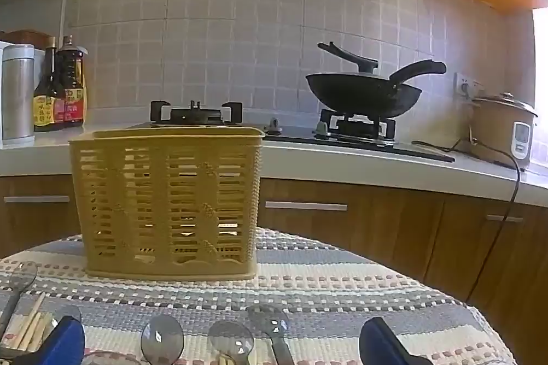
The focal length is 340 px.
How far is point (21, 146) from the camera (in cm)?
50.9
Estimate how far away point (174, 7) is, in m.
0.916
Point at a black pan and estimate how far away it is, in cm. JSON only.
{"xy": [360, 93], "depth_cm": 68.9}
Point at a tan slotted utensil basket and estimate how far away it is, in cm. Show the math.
Position in the image: (165, 201)
Edge pixels: (77, 203), (257, 203)
Size in pixels = 257 - 77 = 180 px
Actual size: about 17.8 cm
Distance from the camera = focal length * actual size / size in pixels = 340 * 17.8 / 180 = 33.6 cm
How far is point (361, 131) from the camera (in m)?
0.767
